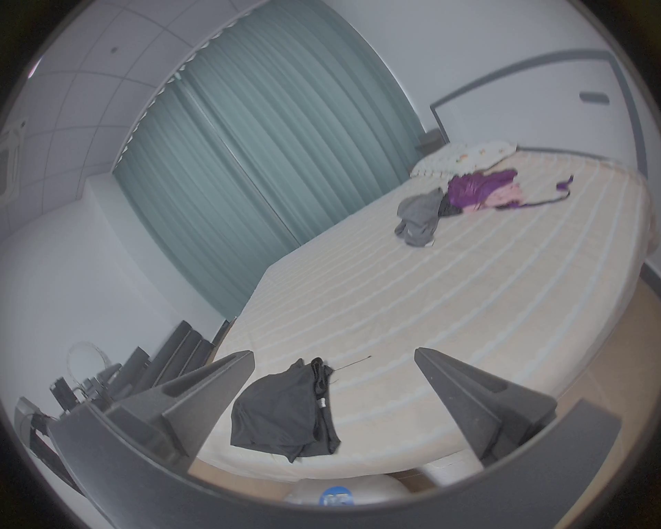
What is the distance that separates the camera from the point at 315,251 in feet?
3.914

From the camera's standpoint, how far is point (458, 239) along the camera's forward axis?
475 millimetres

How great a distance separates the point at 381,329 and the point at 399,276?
7.27 inches

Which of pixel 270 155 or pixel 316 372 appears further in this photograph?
pixel 270 155

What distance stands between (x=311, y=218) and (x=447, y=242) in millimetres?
1406

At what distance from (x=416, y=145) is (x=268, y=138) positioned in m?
1.429

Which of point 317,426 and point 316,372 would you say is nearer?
point 317,426

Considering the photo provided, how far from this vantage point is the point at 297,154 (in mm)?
1456

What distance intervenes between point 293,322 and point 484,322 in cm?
58.9

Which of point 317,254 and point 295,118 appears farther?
point 295,118

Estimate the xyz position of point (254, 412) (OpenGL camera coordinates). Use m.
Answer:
(-0.196, -0.379, -0.358)

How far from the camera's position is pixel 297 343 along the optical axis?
0.539 meters

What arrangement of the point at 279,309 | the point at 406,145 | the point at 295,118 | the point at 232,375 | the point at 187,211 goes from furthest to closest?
1. the point at 187,211
2. the point at 406,145
3. the point at 295,118
4. the point at 279,309
5. the point at 232,375

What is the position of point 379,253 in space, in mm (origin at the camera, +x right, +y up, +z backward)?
(193, 43, -688)

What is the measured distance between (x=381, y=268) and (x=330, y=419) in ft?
1.539

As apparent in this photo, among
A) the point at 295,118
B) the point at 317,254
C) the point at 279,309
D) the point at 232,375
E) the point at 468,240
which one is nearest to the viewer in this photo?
the point at 232,375

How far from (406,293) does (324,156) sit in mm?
1494

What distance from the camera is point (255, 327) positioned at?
797 mm

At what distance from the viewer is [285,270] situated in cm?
125.7

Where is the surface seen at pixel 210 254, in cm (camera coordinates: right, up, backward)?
(-142.3, 12.6, -188.1)

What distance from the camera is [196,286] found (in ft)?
6.861

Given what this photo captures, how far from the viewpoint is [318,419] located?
28.8cm

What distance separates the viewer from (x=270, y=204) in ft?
5.427
